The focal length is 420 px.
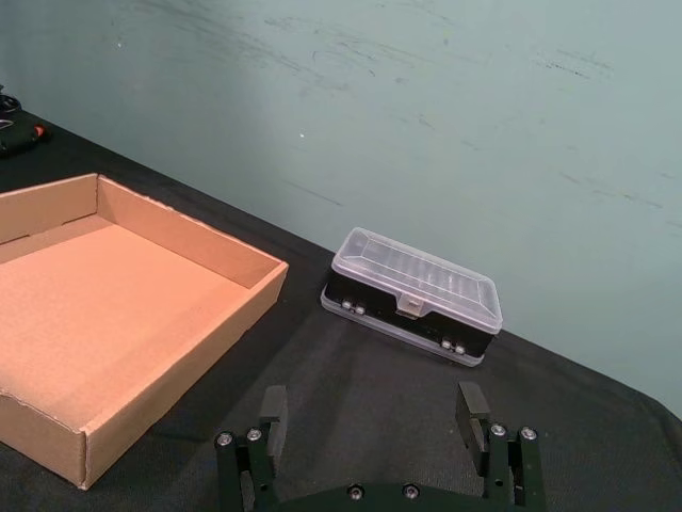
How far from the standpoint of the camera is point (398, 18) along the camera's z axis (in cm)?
61.2

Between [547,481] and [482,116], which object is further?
[482,116]

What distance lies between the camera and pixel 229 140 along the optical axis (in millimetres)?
779

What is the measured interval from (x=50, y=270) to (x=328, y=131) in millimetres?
497

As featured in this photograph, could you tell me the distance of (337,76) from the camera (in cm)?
67.2

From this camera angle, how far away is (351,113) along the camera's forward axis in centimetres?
68.5

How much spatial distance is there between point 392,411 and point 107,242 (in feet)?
0.91

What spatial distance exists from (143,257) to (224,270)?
69 mm

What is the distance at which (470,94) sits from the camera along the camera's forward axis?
24.22 inches

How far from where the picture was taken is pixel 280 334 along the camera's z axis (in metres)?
0.34

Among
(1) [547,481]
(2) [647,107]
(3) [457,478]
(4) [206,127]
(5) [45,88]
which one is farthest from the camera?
(5) [45,88]

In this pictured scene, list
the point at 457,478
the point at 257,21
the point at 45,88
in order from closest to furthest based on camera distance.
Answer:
the point at 457,478 → the point at 257,21 → the point at 45,88

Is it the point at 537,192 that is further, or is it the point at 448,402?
the point at 537,192

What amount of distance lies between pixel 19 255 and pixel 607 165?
2.261 feet

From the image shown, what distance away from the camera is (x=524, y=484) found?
119mm

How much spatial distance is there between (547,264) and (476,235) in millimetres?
117

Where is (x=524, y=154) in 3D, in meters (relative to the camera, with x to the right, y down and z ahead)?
(0.273, -0.152, 0.618)

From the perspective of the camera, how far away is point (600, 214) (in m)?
0.61

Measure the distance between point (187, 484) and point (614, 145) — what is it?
64.4cm

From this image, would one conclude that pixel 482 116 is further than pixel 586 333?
No

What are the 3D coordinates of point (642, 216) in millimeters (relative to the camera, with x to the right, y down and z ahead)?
(431, -58, 594)

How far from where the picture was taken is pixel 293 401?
0.28m

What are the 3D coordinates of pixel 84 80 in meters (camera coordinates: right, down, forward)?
(-0.518, -0.358, 0.843)
